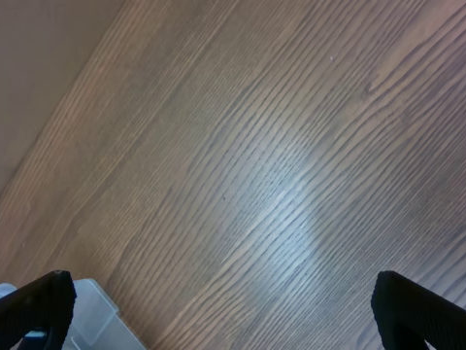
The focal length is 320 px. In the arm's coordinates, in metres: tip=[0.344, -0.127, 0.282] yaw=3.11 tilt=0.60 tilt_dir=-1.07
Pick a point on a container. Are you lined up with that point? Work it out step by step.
Container: pixel (100, 316)
Spot straight below the gripper: (301, 223)
Offset right in the image ≈ -0.282 m
Offset up in the image ≈ -0.142 m
Image right, in the arm's axes = (cos(yaw), sin(yaw)) = (cos(3.11), sin(3.11)) = (-1.000, 0.032)
Image up, in the arm's axes = (-sin(yaw), cos(yaw)) = (-0.032, -1.000)
Move = offset right * image right + offset up * image up = -0.282 * (-1.000, 0.032) + (-0.142) * (-0.032, -1.000) = (0.287, 0.133) m
Target = tip + move = (0.344, -0.127) + (0.287, 0.133) = (0.631, 0.006) m
Distance to move = sqrt(0.287^2 + 0.133^2) = 0.316 m
Lined up (within 0.02 m)? 0.316 >= 0.02, so no
